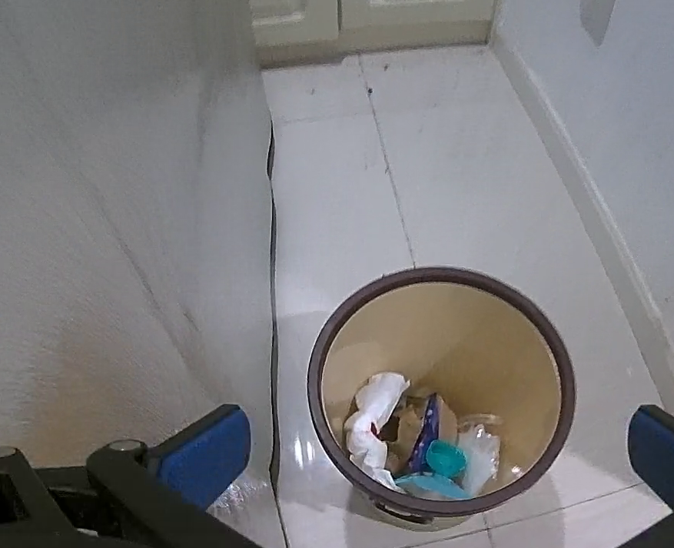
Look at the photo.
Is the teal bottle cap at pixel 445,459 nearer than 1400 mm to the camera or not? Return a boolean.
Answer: true
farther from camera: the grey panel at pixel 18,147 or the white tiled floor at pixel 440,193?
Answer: the white tiled floor
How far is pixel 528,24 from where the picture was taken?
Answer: 1006 mm
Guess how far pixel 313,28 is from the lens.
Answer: 1128 mm
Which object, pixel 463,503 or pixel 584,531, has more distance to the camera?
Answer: pixel 584,531
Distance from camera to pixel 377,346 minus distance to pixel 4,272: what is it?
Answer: 466 mm
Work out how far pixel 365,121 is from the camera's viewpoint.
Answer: 1084 mm
